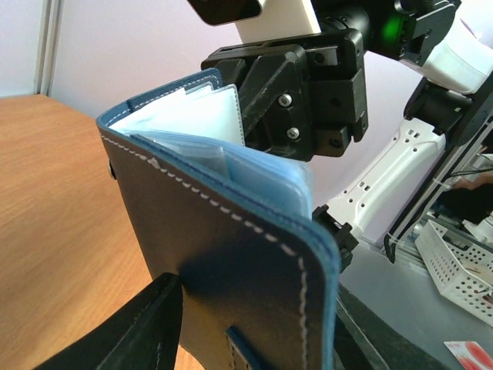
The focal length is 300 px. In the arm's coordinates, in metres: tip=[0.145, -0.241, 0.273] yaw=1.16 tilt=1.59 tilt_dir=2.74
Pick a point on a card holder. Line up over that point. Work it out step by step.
Card holder: at (257, 266)
Spot straight below the gripper: below the picture
Gap right in the picture ≈ -0.010 m
Gap up in the picture ≈ -0.027 m, ignoring height (the point only appears above the landing spot because of the viewpoint)
Picture right, in the arm's axes = (cos(yaw), sin(yaw)) = (cos(1.16), sin(1.16)) = (0.399, 0.917)
Picture up, in the arm's axes = (-sin(yaw), cos(yaw)) = (-0.917, 0.399)
Move = gap right × picture right + gap up × picture up = -0.010 × (0.399, 0.917) + (-0.027) × (-0.917, 0.399) = (0.021, -0.020) m
New position = tip + move = (0.145, -0.241) + (0.021, -0.020) = (0.166, -0.261) m
Distance to move = √(0.021² + (-0.020)²) = 0.029 m
Lined up to begin with (within 0.02 m)? 0.029 ≥ 0.02, so no
